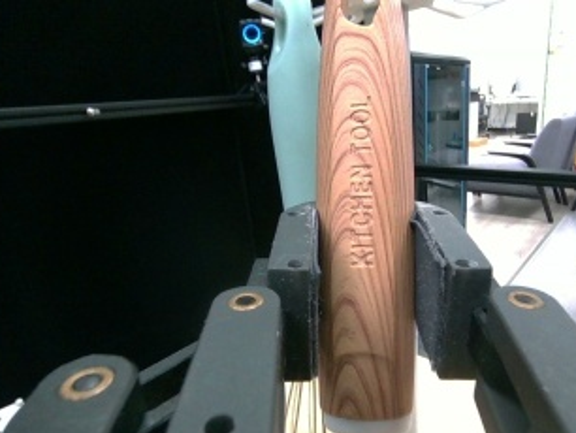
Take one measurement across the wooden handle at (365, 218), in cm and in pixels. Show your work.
Physical span ≈ 2.1 cm
Endpoints: (320, 218), (409, 218)
Span in the image = 409 − 320 = 89 px
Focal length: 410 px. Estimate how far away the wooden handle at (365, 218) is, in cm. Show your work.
Depth = focal length × physical span ÷ span in the image = 410 × 2.1 ÷ 89 = 9.7 cm
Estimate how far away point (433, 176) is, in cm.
118.9
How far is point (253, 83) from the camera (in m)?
1.300
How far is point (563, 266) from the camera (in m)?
2.368
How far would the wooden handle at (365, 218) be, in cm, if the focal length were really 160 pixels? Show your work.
Depth = focal length × physical span ÷ span in the image = 160 × 2.1 ÷ 89 = 3.8 cm
